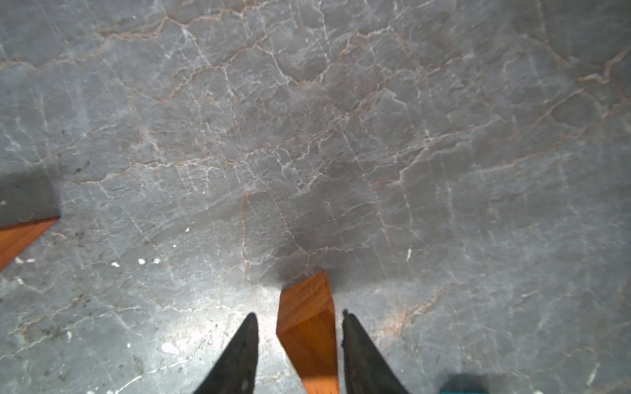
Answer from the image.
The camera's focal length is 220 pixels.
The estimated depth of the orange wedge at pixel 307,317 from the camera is 0.085 m.
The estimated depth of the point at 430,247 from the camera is 0.113 m.
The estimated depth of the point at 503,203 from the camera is 0.112 m.
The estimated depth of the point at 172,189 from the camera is 0.107 m.
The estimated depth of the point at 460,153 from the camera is 0.108 m.
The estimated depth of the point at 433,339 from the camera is 0.120 m.
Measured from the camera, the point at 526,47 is 0.103 m away.
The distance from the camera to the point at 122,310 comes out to 0.113 m.
